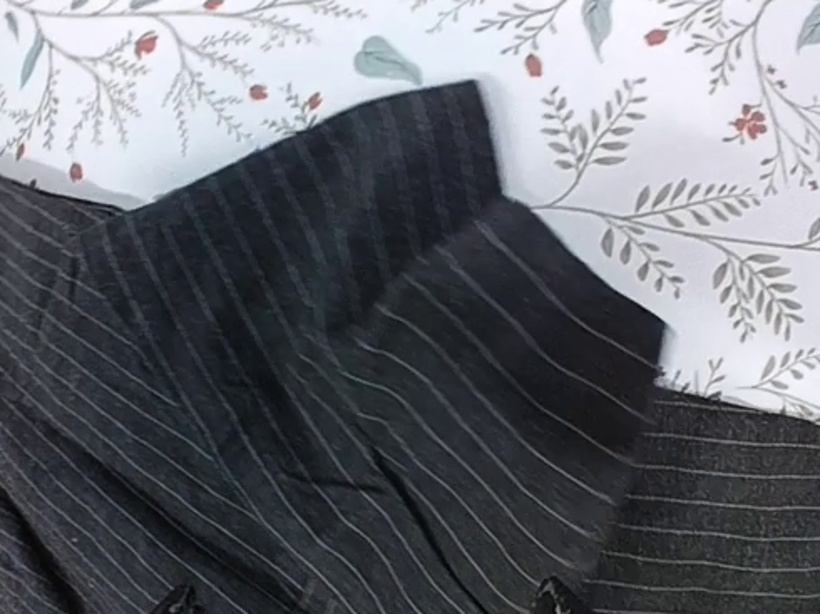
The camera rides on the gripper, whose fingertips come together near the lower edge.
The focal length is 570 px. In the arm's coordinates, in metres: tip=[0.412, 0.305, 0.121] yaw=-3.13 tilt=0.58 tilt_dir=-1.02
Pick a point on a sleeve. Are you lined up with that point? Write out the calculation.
Sleeve: pixel (374, 375)
Going straight down, the gripper lands at: (457, 487)
Offset right in the picture ≈ -0.030 m
Offset up in the picture ≈ 0.038 m
Picture right, in the arm's axes = (cos(yaw), sin(yaw)) = (cos(-3.13), sin(-3.13)) = (-1.000, -0.012)
Picture up, in the arm's axes = (-sin(yaw), cos(yaw)) = (0.012, -1.000)
Move = offset right * picture right + offset up * picture up = -0.030 * (-1.000, -0.012) + 0.038 * (0.012, -1.000) = (0.030, -0.038) m
New position = tip + move = (0.412, 0.305) + (0.030, -0.038) = (0.442, 0.267) m
Distance to move = sqrt(0.030^2 + (-0.038)^2) = 0.048 m
Lined up (within 0.02 m)? 0.048 >= 0.02, so no
